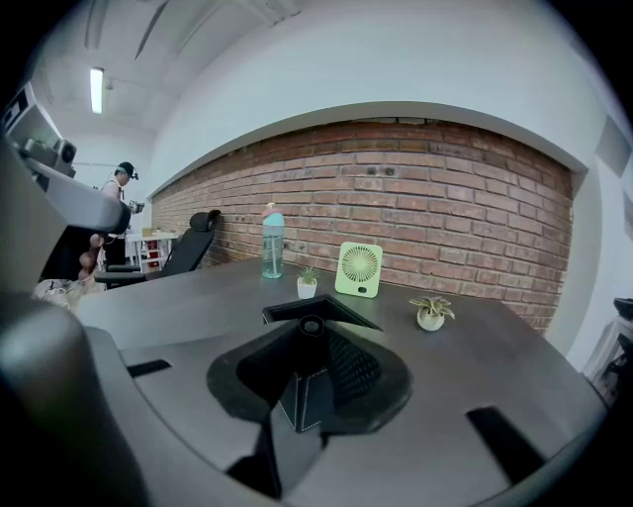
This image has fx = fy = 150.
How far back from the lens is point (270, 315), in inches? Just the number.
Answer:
5.6
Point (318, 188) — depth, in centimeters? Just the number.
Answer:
65.1
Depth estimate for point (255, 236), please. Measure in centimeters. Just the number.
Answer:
84.9
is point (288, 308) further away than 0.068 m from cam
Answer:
Yep
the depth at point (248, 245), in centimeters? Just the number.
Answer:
88.2
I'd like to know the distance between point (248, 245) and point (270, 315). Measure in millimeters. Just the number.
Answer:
833
